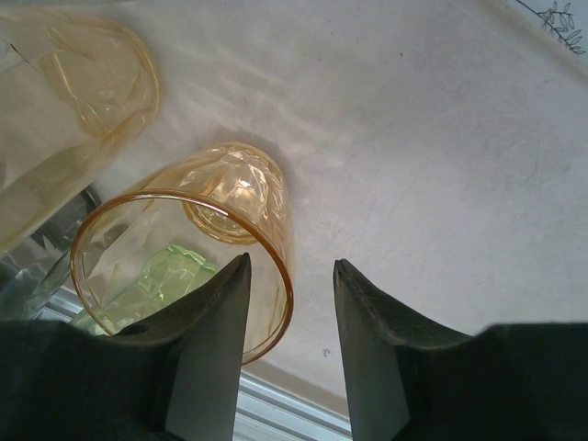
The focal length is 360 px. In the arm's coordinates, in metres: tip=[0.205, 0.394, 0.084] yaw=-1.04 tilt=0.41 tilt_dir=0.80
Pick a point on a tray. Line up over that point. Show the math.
Tray: at (432, 138)
Spot straight below the gripper: (306, 198)
Gap right in the image ≈ 0.065 m
Gap up in the image ≈ 0.037 m
Image right, in the arm's axes = (cos(yaw), sin(yaw)) = (cos(-1.04), sin(-1.04)) = (0.506, -0.862)
Image up, in the arm's axes = (-sin(yaw), cos(yaw)) = (0.862, 0.506)
Move = gap right * image right + gap up * image up = 0.065 * (0.506, -0.862) + 0.037 * (0.862, 0.506) = (0.065, -0.037) m
Target = tip + move = (0.205, 0.394) + (0.065, -0.037) = (0.270, 0.357) m
Distance to move = sqrt(0.065^2 + (-0.037)^2) = 0.075 m
Lined up before the move (within 0.02 m)? 0.075 >= 0.02, so no
